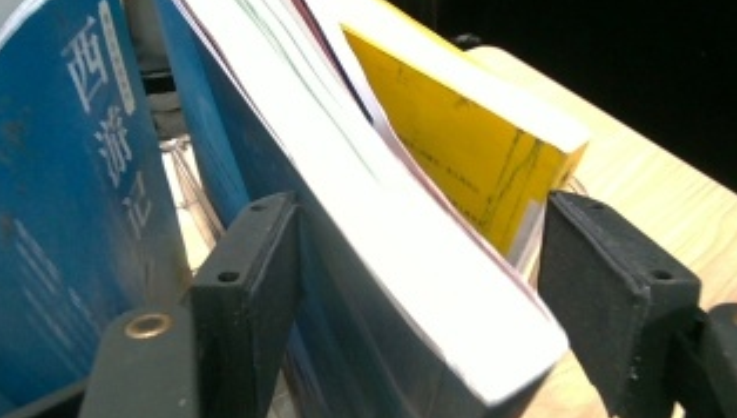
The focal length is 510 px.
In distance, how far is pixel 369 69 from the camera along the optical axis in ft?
0.57

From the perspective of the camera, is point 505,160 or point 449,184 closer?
point 505,160

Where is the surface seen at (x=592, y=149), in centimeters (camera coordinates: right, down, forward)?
(22.3, -6.0, 50.3)

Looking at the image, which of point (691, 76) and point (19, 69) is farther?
point (691, 76)

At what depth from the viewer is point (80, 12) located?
0.16 meters

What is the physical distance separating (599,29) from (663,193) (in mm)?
754

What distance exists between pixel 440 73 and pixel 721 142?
0.96 m

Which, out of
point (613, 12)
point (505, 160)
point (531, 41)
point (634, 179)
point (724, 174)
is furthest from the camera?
point (531, 41)

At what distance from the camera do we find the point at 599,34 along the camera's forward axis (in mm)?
1082

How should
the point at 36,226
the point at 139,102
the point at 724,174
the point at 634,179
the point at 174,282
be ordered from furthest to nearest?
1. the point at 724,174
2. the point at 634,179
3. the point at 174,282
4. the point at 139,102
5. the point at 36,226

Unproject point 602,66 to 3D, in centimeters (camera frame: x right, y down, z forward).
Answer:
(51.0, -31.0, 109.5)

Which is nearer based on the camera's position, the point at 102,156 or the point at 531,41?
the point at 102,156

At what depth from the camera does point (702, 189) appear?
18.58 inches

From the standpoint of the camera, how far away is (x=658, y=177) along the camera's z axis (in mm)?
480

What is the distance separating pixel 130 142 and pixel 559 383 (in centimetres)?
29.0

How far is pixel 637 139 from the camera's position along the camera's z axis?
0.52 meters

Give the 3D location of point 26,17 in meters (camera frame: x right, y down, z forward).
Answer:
(-0.089, -0.050, 0.132)

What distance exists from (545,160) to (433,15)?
5.220 ft

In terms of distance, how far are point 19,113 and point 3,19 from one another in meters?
0.05

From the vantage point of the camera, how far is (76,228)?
14.1cm

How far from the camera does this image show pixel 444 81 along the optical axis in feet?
0.51

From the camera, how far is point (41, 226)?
0.379 feet

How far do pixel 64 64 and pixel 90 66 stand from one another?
1.8 centimetres
